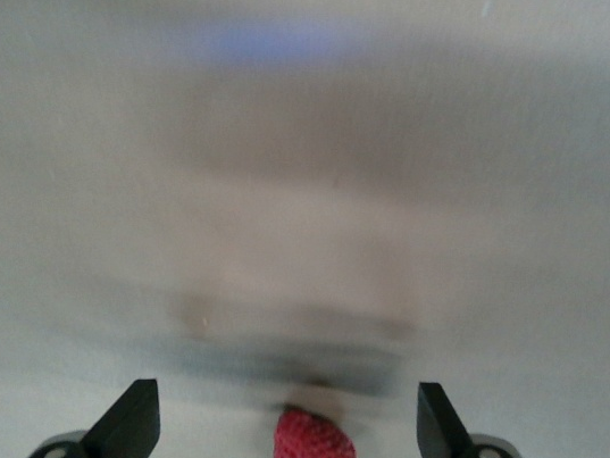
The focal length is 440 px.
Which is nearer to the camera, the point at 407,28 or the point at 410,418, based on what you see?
the point at 407,28

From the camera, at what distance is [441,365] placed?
5.97 inches

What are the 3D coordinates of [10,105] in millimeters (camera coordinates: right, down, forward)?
(-78, -33, 119)

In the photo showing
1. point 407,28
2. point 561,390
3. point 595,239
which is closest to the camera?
point 407,28

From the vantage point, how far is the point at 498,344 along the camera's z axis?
5.75 inches

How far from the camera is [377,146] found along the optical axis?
11.7cm

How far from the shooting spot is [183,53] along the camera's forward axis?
0.110 meters

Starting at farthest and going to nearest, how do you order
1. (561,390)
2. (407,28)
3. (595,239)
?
(561,390), (595,239), (407,28)

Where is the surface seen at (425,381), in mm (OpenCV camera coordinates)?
(43, 55, 156)

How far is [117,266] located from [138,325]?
0.95 inches

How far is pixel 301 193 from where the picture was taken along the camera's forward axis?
0.125 meters

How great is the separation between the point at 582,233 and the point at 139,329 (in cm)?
14.5

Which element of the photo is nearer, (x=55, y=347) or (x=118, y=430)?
(x=118, y=430)

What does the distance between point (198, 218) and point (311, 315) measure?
48 mm

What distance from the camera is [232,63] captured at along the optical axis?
110 mm

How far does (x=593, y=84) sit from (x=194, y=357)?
14.7 centimetres

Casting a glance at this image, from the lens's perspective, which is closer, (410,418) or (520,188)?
(520,188)

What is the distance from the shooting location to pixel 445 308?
140 millimetres

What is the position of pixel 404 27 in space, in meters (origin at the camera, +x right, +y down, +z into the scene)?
(0.024, -0.048, 0.103)

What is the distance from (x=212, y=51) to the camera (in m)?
0.109

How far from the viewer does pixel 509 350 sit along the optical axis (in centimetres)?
14.7

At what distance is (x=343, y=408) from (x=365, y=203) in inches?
3.34

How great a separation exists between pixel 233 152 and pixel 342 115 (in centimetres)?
3.1
